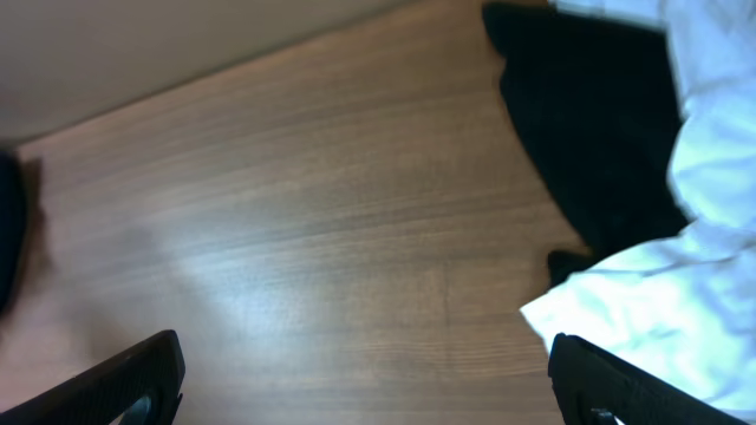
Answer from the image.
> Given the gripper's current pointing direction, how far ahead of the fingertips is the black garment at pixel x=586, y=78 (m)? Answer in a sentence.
The axial distance from the jaws to the black garment at pixel x=586, y=78 is 0.275 m.
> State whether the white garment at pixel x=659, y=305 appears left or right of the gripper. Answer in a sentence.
To bring the tool in line with the white garment at pixel x=659, y=305, nudge it right.
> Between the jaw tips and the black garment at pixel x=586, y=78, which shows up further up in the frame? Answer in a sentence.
In the frame, the black garment at pixel x=586, y=78 appears further up.
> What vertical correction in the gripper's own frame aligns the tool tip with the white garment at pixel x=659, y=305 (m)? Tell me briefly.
It's 0.104 m down in the gripper's frame.
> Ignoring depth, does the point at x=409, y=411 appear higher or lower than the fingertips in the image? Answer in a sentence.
In the image, the point at x=409, y=411 appears lower than the fingertips.
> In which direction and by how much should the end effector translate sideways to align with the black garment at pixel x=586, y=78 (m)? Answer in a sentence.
The lateral shift required before the jaws line up with the black garment at pixel x=586, y=78 is 0.180 m to the right.
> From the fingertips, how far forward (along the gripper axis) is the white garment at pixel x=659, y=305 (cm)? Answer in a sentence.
The approach depth from the fingertips to the white garment at pixel x=659, y=305 is about 15.1 cm.
